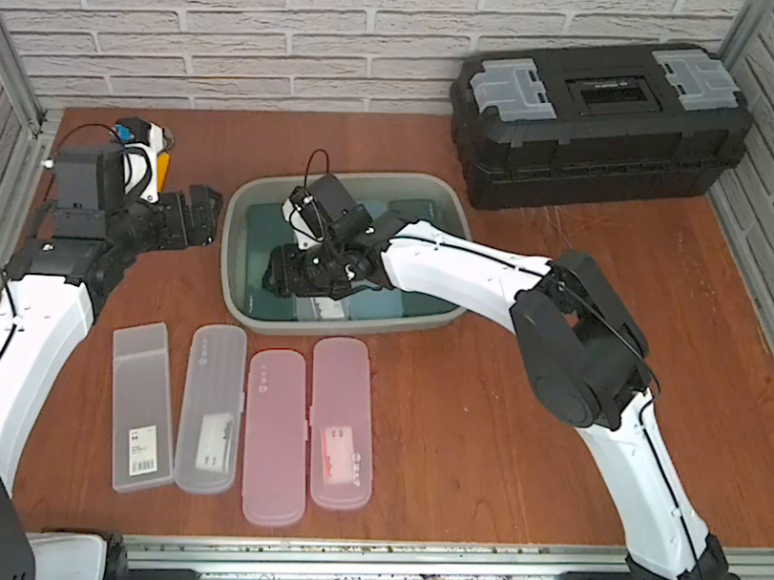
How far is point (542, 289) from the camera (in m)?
0.601
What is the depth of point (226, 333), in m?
0.963
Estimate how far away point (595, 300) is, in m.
0.590
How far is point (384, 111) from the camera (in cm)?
126.1
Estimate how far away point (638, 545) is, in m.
0.659
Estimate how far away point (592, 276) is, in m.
0.595
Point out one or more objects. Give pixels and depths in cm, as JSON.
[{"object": "clear rectangular pencil case", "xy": [141, 427], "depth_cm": 86.4}, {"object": "clear rounded pencil case", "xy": [212, 458], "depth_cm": 84.5}, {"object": "pink pencil case", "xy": [275, 472], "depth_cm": 84.1}, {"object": "black plastic toolbox", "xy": [545, 129], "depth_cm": 98.6}]
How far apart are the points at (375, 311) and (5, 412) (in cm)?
58.6
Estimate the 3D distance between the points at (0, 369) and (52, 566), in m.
0.190
